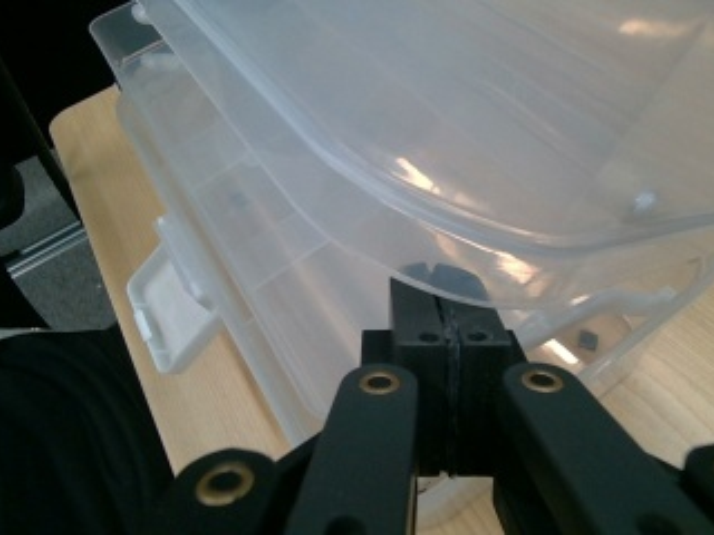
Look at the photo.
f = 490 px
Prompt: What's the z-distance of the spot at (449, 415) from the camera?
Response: 8.0 cm

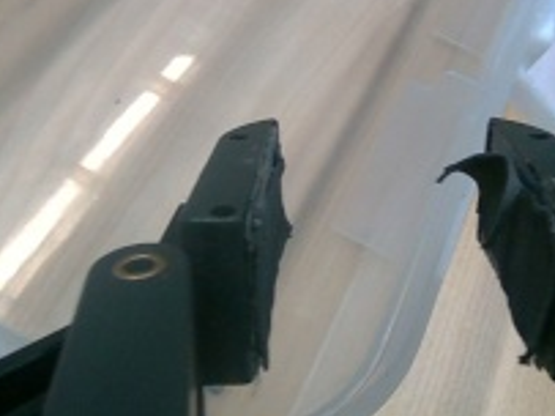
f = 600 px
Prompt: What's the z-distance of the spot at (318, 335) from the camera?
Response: 20.9 cm

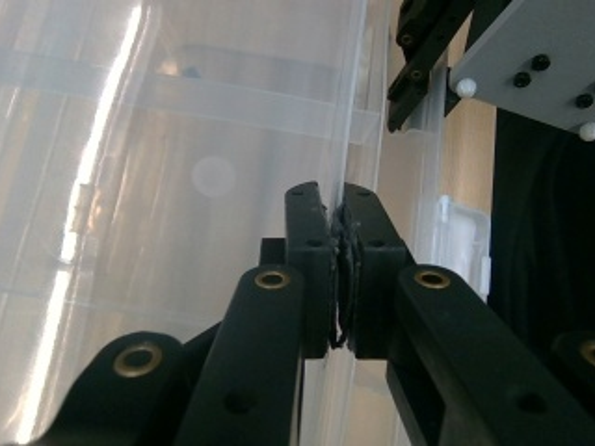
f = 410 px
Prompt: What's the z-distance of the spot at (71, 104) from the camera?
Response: 24.2 cm

